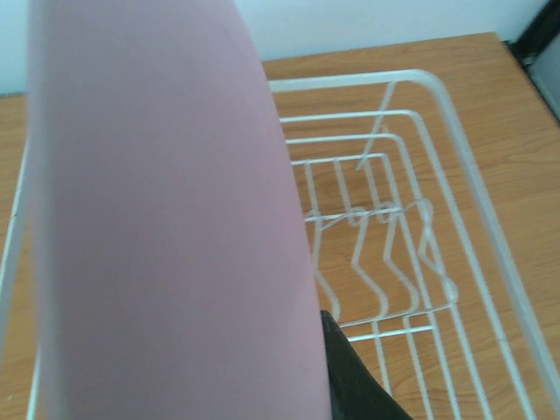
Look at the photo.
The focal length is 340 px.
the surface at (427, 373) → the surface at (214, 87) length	302 mm
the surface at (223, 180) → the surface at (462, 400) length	310 mm
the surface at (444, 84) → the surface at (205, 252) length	450 mm
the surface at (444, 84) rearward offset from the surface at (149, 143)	356 mm
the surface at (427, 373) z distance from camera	289 mm
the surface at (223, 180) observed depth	77 mm
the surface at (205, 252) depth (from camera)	69 mm
